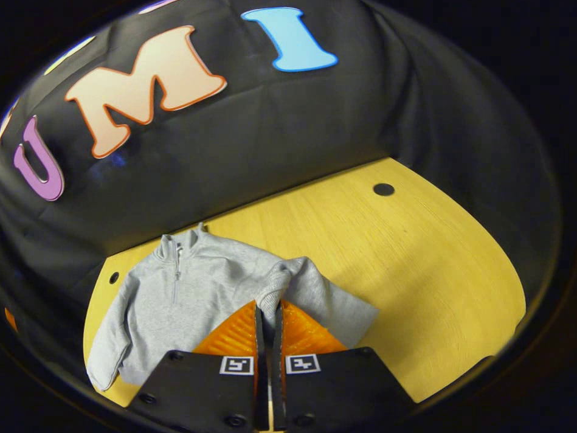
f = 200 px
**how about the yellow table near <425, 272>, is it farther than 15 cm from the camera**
Yes

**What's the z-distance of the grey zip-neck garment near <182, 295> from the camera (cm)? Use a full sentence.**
The z-distance from the camera to the grey zip-neck garment near <182, 295> is 31.5 cm.

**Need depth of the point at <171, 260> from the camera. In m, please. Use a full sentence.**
The camera is separated from the point at <171, 260> by 0.421 m.

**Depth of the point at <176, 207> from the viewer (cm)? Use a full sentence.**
From the lens, the point at <176, 207> is about 47.9 cm away.

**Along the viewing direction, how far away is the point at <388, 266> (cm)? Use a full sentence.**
Measured from the camera, the point at <388, 266> is 30.4 cm away.

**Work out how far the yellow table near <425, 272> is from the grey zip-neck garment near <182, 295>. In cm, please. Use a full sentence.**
From the yellow table near <425, 272> to the grey zip-neck garment near <182, 295> it is 46.3 cm.

